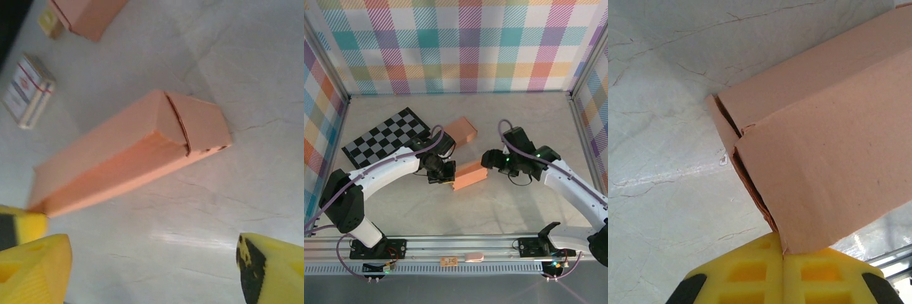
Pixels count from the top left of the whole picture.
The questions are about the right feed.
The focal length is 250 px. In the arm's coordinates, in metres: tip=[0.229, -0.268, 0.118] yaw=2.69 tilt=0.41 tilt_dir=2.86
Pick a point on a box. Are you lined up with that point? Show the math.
Box: pixel (861, 152)
Where the gripper would land: (725, 153)
Offset right in the image ≈ 0.029 m
Offset up in the image ≈ 0.034 m
Image right, in the arm's axes = (cos(yaw), sin(yaw)) = (cos(2.69), sin(2.69)) = (-0.900, 0.436)
Image up, in the arm's axes = (-sin(yaw), cos(yaw)) = (-0.436, -0.900)
Move = offset right × image right + offset up × image up = 0.029 × (-0.900, 0.436) + 0.034 × (-0.436, -0.900) = (-0.041, -0.018) m
Target = tip + move = (0.229, -0.268) + (-0.041, -0.018) = (0.188, -0.286) m
Distance to move = √((-0.041)² + (-0.018)²) = 0.045 m
Lined up (within 0.02 m)? 0.045 ≥ 0.02, so no
